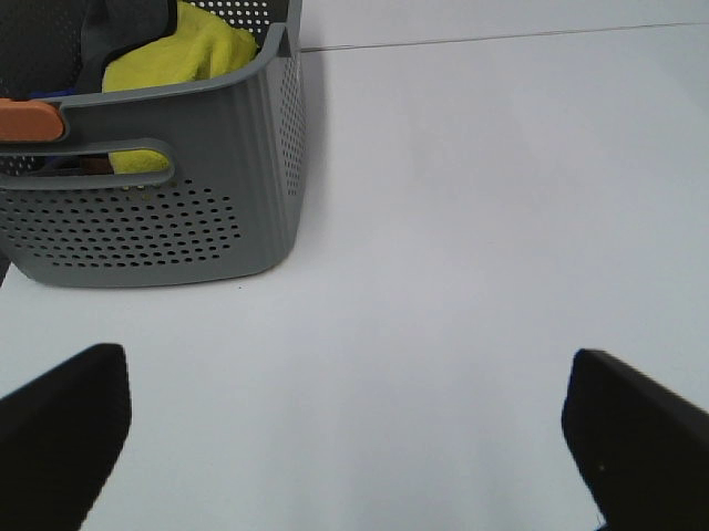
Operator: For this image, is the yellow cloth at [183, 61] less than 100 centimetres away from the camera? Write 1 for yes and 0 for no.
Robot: 1
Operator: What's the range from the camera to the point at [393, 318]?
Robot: ~41.7 centimetres.
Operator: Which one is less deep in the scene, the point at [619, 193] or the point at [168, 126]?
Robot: The point at [168, 126].
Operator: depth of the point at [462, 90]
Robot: ~60.3 centimetres.
